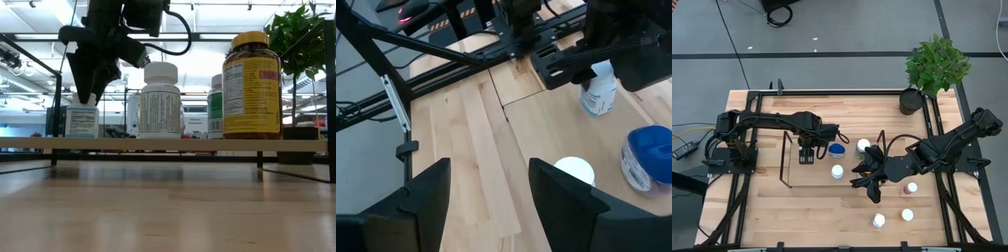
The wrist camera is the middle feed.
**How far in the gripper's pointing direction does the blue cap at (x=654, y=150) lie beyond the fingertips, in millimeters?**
Around 119 millimeters forward.

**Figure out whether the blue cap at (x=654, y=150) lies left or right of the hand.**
The answer is right.

